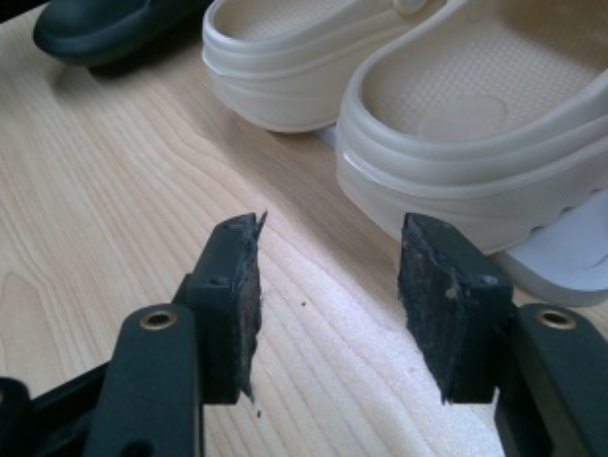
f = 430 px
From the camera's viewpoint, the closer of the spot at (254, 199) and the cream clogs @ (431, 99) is the cream clogs @ (431, 99).
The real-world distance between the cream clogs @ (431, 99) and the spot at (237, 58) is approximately 8.9 centimeters.
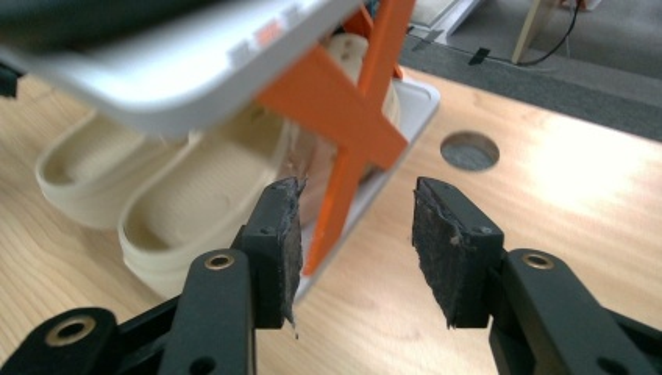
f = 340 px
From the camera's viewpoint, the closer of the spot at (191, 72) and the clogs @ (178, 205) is the spot at (191, 72).
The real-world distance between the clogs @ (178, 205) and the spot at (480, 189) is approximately 22.8 centimeters.
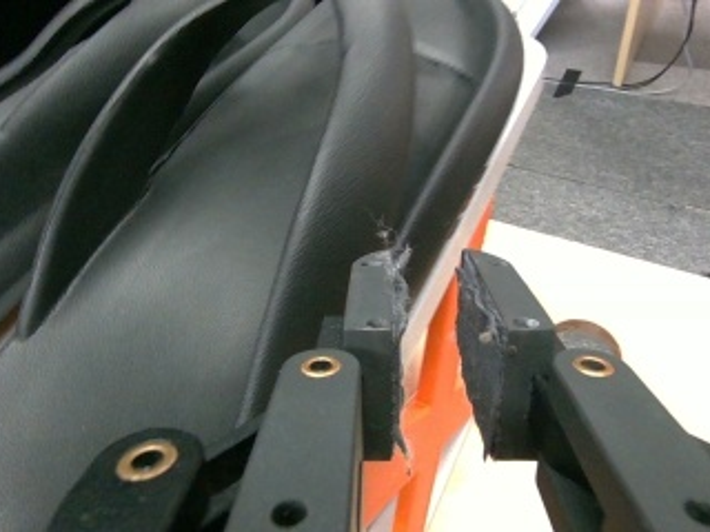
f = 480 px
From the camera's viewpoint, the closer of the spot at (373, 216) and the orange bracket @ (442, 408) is the spot at (373, 216).
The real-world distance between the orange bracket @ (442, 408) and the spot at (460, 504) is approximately 9.6 centimeters.
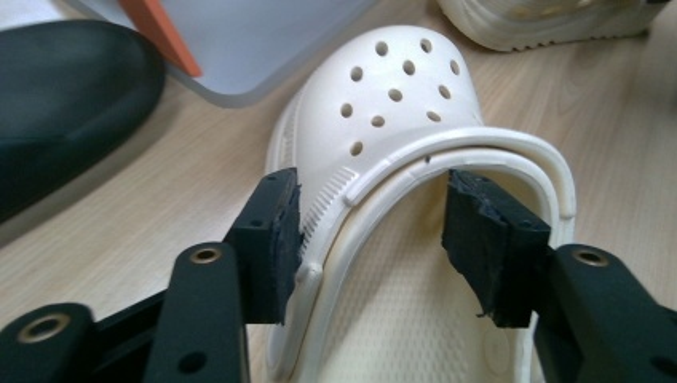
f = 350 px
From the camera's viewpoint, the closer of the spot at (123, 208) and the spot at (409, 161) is the spot at (409, 161).
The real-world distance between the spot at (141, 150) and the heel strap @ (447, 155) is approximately 16.8 centimeters.
